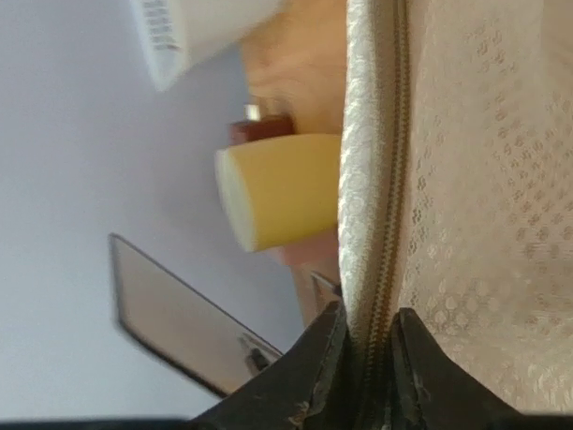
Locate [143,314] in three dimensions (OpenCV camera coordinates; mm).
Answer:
(-96, 69, 427)

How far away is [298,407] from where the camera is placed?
0.083 m

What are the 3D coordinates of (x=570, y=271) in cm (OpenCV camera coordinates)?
(6.7, 1.3, 13.3)

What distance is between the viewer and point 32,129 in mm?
779

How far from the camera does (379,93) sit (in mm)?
120

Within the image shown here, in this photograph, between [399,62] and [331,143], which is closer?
[399,62]

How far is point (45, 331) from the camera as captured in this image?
81.8cm

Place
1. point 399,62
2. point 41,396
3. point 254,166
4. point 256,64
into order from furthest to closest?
1. point 41,396
2. point 256,64
3. point 254,166
4. point 399,62

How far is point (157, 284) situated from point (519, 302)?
0.455 meters

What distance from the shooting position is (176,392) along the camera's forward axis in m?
0.870

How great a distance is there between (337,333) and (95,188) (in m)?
0.737

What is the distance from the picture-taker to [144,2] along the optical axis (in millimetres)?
746

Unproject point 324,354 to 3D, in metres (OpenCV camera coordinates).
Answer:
(0.007, 0.025, 0.105)

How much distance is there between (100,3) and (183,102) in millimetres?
146

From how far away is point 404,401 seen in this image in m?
0.085

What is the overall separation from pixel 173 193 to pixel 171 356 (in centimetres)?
47.2

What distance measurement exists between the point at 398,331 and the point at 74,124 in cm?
74.0

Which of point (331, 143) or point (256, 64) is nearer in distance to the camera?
point (331, 143)

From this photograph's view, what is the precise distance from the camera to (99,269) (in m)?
0.824

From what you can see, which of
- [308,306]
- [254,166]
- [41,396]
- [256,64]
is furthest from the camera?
[41,396]

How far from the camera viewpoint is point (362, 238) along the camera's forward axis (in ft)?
0.394

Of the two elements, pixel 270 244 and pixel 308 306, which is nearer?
pixel 270 244

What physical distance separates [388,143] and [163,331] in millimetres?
341
